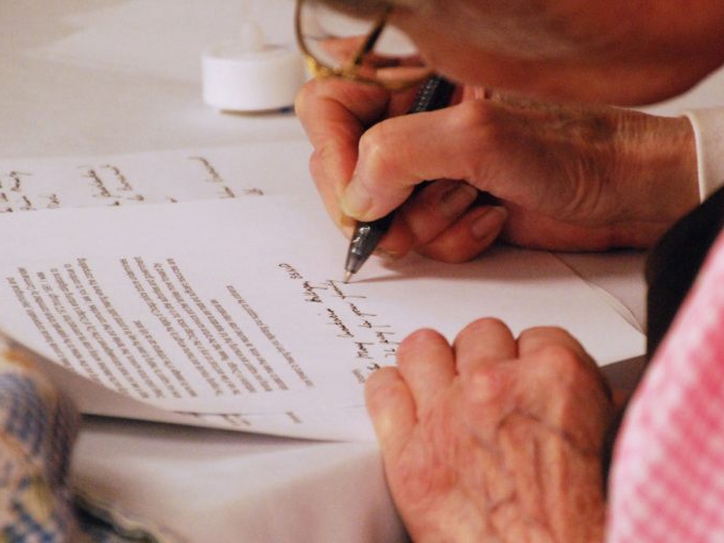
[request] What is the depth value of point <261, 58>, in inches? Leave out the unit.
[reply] 39.5
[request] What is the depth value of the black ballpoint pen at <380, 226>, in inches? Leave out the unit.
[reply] 32.0
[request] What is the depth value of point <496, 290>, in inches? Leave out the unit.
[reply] 31.2
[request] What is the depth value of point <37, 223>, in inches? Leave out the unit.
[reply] 31.7
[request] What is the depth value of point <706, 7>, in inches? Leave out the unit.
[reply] 23.6
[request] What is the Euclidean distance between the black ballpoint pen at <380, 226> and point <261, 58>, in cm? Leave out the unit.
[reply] 22.9
